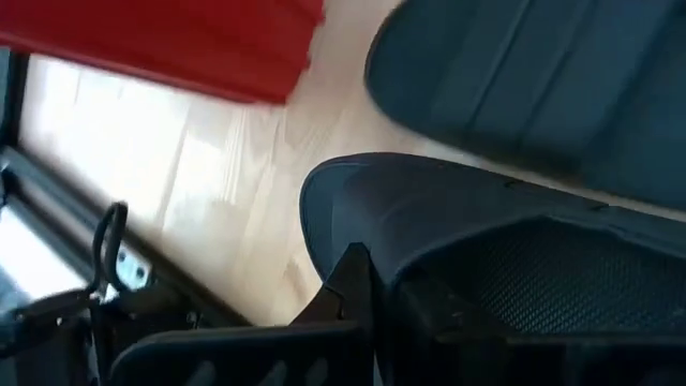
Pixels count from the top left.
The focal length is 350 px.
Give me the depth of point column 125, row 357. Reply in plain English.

I'd say 35 mm.

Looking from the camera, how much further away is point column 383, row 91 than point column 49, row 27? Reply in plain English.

61 mm.

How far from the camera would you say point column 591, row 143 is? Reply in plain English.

Estimated at 149 mm.

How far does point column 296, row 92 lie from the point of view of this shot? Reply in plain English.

Depth: 255 mm.

